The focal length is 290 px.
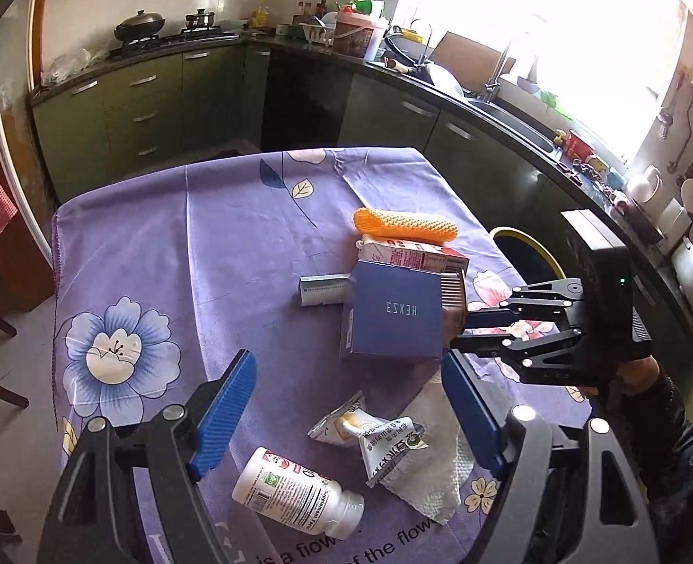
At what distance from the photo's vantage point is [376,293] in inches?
9.05

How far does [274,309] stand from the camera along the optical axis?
0.275 meters

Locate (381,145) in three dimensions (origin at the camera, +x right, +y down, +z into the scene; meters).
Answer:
(0.133, -0.527, 1.037)

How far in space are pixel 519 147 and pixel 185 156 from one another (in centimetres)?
174.7

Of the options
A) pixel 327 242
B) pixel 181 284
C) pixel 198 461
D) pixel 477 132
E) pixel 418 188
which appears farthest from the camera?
pixel 477 132

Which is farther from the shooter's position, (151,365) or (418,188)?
(418,188)

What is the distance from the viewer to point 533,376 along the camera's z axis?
6.54 inches

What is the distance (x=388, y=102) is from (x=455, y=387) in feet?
3.491

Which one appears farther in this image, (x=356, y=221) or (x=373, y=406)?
(x=356, y=221)

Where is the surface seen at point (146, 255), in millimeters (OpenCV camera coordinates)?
(-228, -30, 275)

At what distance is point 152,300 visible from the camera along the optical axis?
0.246m

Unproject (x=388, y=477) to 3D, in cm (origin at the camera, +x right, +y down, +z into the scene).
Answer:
(3.2, 15.1, 18.7)

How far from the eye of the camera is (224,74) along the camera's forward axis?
126.0 cm

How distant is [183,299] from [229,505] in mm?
194

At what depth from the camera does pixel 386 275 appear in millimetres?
238

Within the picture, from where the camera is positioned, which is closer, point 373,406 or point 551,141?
point 373,406

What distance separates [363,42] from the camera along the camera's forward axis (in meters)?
0.897

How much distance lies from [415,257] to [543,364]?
16.3 cm

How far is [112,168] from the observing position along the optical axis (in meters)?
1.144

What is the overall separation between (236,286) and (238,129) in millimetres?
1783

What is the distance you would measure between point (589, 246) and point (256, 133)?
1.822 metres

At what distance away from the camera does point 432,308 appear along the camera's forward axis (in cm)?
23.5

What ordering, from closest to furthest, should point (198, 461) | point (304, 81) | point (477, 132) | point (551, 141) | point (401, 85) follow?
point (198, 461) → point (477, 132) → point (401, 85) → point (551, 141) → point (304, 81)
